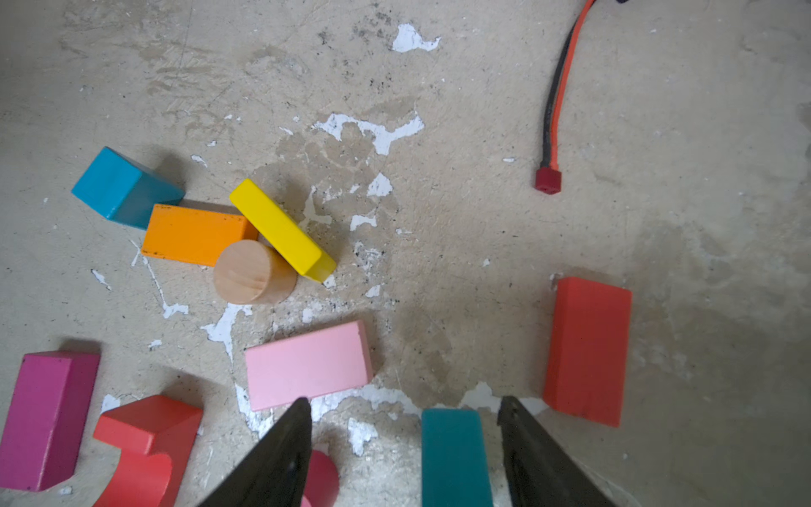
### After rotating the image a quarter turn to the left, would the teal cube at <116, 187> sit below or above the pink block at <311, 365>?
below

### Turn the image upside down: which of the pink block at <311, 365> or the orange bar at <190, 235> would now appear higher?
the pink block

### Which way, right or left, should the orange bar at <190, 235> be pushed, as seen from the camera, to bring it to the middle of the picture?
right

